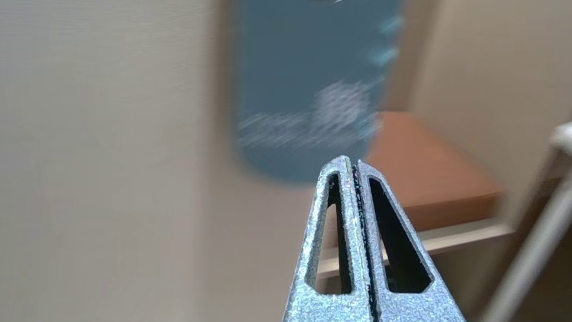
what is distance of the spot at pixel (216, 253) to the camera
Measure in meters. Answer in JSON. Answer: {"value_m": 0.370}
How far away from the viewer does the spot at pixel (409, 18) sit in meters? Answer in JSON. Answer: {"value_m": 1.119}
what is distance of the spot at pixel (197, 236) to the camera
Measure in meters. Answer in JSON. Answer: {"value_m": 0.355}
